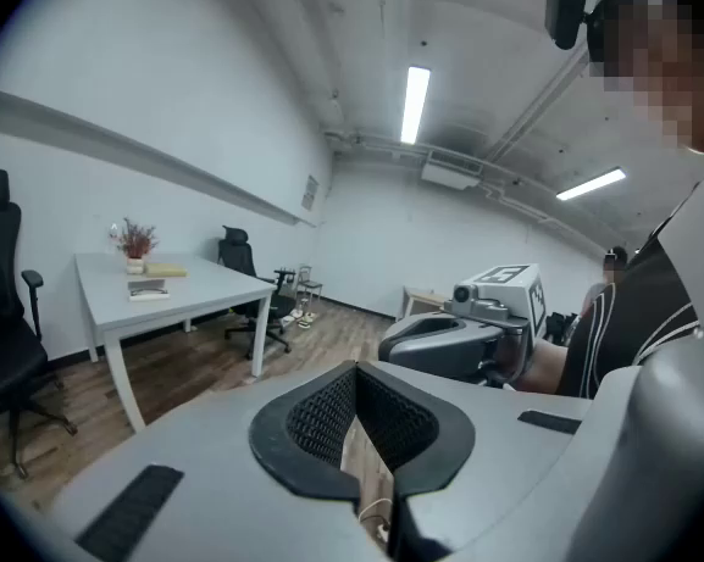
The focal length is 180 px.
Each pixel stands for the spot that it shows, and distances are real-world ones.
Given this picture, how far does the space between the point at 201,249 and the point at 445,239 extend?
385.6 cm

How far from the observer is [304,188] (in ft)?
9.13

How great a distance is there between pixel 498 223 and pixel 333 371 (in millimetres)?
4450

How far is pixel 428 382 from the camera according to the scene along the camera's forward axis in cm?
7.8

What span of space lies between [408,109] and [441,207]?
7.127 feet

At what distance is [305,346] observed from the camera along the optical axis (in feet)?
6.64

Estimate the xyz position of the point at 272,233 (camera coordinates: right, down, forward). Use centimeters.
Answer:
(-119.8, -71.3, 259.9)

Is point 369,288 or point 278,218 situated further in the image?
point 369,288

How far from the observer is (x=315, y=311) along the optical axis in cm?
317.9

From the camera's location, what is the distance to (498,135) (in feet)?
5.97

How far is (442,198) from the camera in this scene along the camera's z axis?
3275 millimetres

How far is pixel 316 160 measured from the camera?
2.82 m

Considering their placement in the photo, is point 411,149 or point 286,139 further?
point 411,149

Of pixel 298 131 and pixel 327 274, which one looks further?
pixel 327 274

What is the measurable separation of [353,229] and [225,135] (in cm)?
273.6

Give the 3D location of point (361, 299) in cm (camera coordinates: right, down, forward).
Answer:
(20.1, 37.8, 376.6)

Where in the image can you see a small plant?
[136,241]

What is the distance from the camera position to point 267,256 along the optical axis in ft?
8.67
